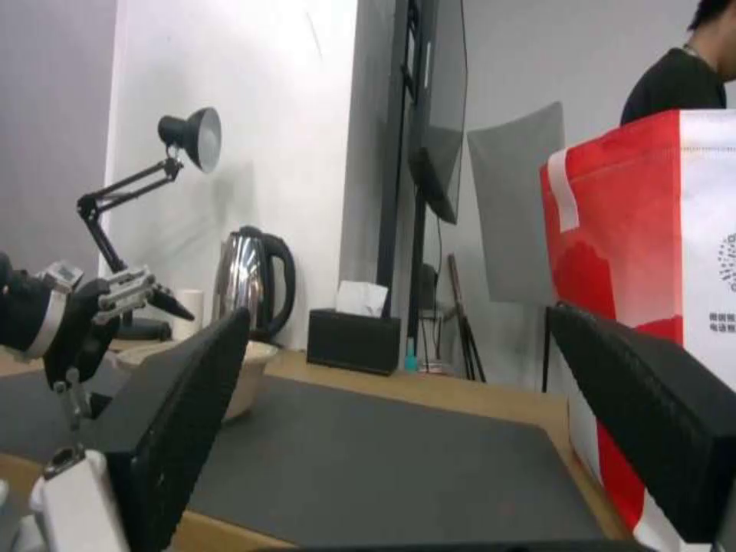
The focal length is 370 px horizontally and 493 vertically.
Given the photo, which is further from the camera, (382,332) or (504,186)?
(504,186)

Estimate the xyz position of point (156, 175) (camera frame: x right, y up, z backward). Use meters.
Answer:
(-0.639, 0.229, -1.118)

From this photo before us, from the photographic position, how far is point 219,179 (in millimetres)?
1071

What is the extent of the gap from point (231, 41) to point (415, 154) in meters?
0.621

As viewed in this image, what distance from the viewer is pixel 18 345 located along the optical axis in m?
0.368

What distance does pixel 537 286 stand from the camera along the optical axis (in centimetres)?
172.5

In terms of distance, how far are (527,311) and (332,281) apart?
2289 mm

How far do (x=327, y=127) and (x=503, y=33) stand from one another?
2596 millimetres

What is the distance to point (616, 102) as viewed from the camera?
2649 mm

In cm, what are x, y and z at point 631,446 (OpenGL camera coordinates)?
(6.9, -3.4, -9.8)

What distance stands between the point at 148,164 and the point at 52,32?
1.099 ft

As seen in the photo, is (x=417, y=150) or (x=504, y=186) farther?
(x=504, y=186)

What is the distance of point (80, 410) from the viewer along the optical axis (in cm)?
40.1

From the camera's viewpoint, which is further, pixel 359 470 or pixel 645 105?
pixel 645 105

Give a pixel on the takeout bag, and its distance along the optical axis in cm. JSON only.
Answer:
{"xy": [644, 254], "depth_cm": 29.5}

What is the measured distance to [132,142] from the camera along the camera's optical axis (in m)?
1.168

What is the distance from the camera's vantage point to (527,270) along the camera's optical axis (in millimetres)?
1734

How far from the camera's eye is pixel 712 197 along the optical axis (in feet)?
0.903
